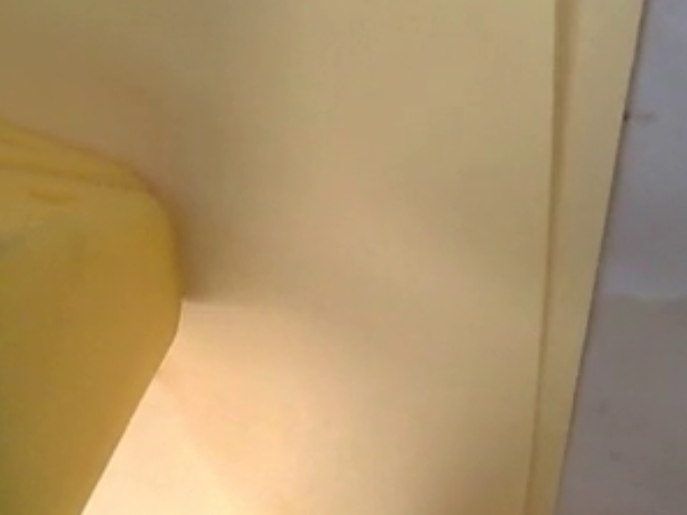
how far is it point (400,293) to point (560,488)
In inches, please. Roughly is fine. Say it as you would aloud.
One inch
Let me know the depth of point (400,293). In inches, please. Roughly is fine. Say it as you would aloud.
Three inches
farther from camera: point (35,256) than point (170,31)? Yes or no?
No
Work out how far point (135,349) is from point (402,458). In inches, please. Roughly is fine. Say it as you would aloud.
One inch
